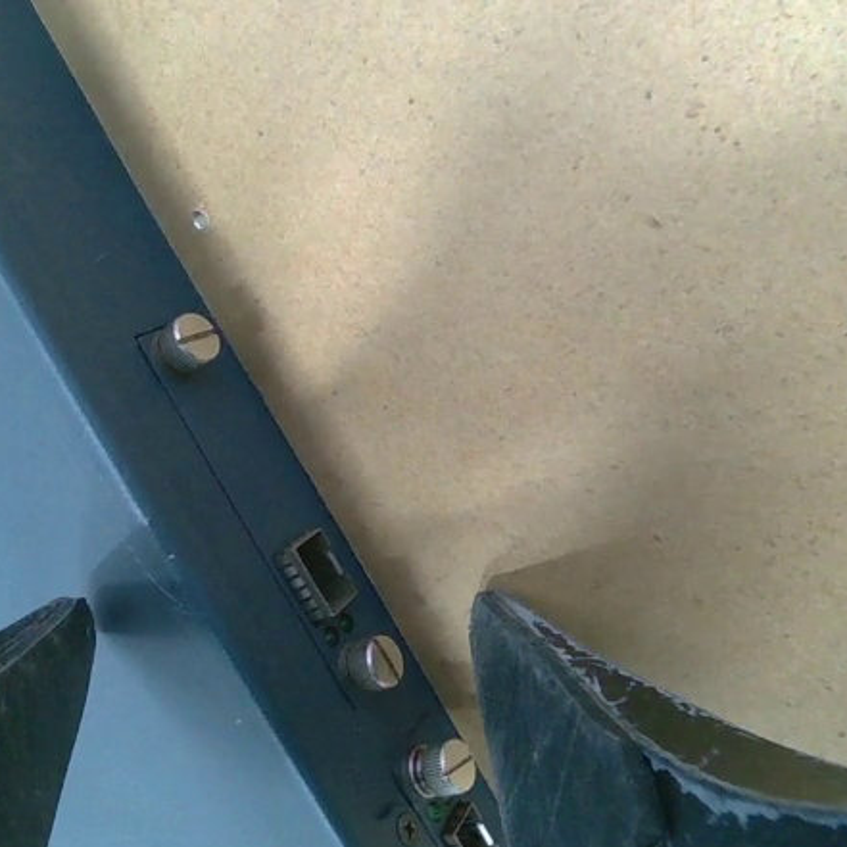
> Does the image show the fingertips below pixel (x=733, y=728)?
No.
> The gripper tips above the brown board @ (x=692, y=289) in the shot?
No.
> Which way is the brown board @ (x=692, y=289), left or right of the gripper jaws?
Right.
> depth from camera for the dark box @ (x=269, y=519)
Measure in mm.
Approximately 154 mm.
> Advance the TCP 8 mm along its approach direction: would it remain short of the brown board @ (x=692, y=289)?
Yes.
